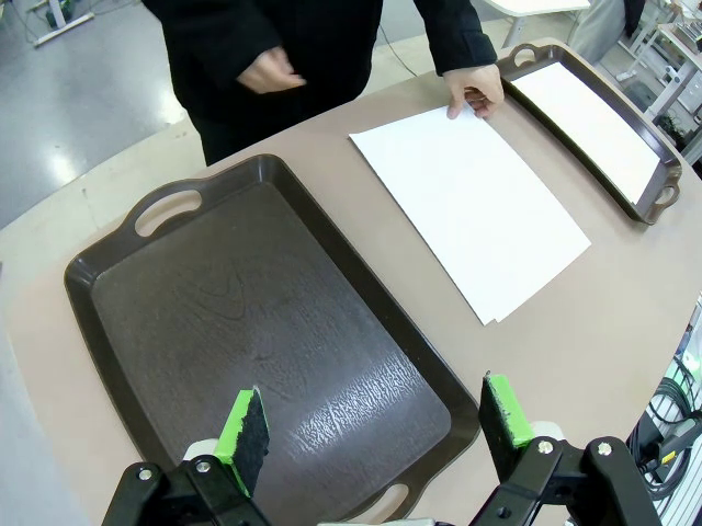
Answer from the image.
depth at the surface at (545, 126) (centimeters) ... 58
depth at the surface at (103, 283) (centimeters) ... 38
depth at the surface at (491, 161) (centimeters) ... 53
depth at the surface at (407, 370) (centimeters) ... 39
